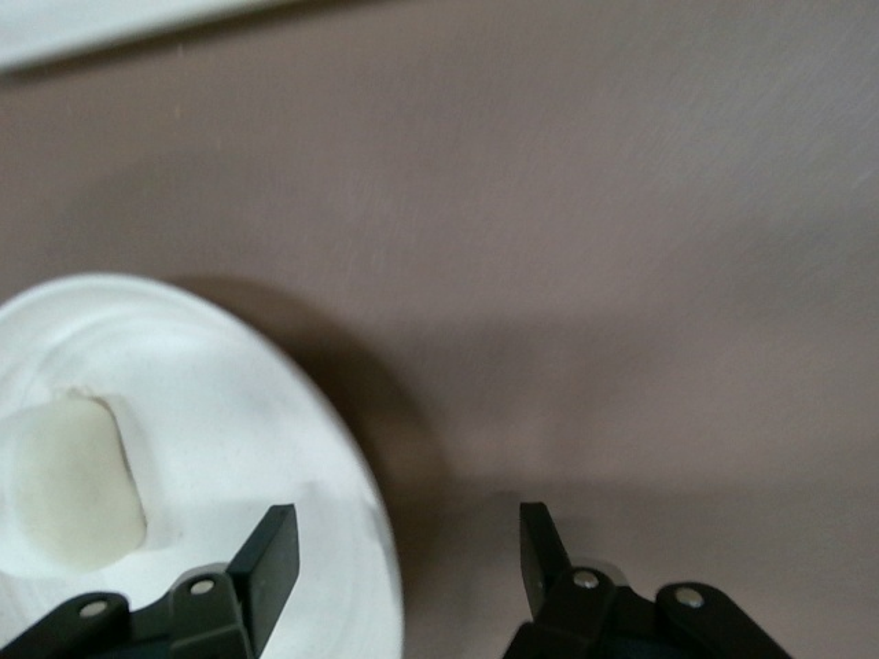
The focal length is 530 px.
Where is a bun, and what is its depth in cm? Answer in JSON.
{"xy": [70, 479], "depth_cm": 17.8}
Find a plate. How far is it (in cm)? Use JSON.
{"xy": [247, 411], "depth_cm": 17.9}
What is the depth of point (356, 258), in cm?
17.0
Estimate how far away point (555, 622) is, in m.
0.09
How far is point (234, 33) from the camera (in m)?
0.17
